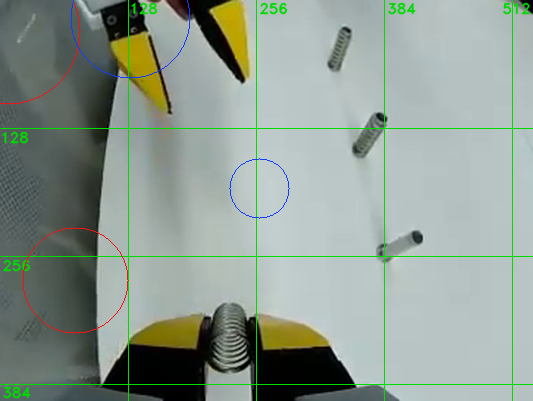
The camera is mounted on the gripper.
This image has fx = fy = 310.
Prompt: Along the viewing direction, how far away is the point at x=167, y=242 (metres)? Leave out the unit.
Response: 0.250

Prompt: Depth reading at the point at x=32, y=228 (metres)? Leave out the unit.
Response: 0.238

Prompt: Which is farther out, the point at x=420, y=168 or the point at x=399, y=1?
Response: point at x=399, y=1

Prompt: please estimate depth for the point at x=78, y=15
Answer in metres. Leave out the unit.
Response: 0.265

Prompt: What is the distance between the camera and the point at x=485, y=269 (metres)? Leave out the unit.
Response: 0.270

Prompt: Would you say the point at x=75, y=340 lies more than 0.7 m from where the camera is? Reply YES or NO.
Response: NO

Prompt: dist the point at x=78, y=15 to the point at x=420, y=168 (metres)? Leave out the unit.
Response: 0.422

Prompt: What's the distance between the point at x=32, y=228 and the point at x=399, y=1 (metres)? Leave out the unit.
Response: 0.632

